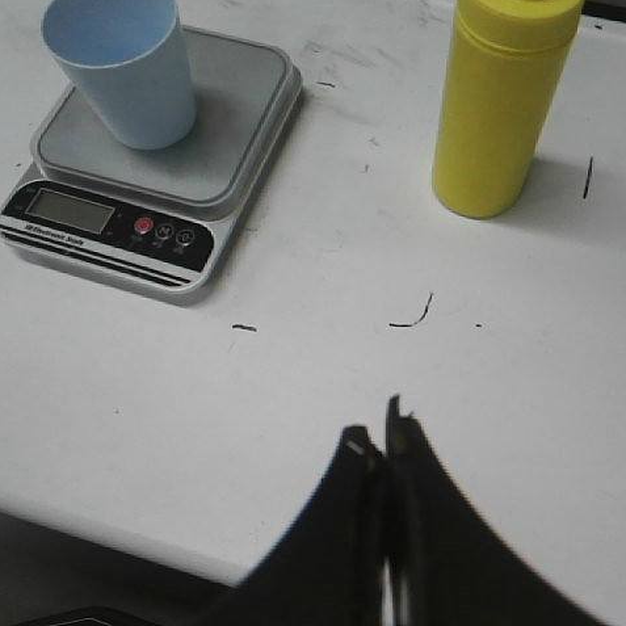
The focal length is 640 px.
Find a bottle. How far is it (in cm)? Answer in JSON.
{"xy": [511, 41], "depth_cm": 31.1}
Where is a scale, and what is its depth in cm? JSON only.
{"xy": [105, 211], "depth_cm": 42.1}
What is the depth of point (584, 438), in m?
0.377
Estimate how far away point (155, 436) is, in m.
0.376
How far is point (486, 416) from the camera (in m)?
0.383
